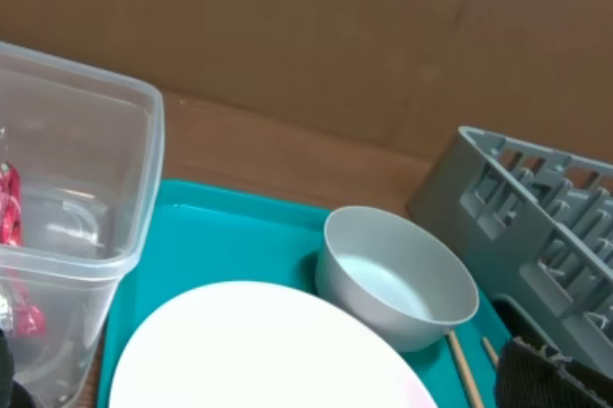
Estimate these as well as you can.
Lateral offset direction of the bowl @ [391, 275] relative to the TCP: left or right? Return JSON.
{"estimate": "right"}
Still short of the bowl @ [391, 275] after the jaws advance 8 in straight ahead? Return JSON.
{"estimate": true}
